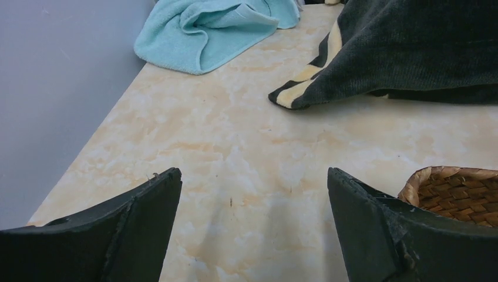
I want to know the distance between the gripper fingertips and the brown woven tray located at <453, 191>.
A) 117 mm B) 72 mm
A
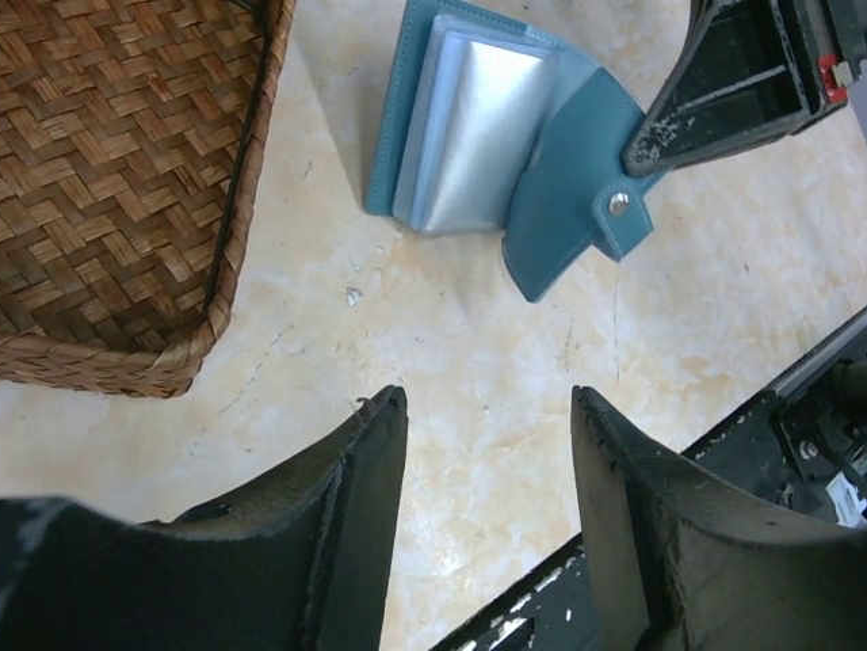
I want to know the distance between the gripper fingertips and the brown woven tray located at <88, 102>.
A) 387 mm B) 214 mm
B
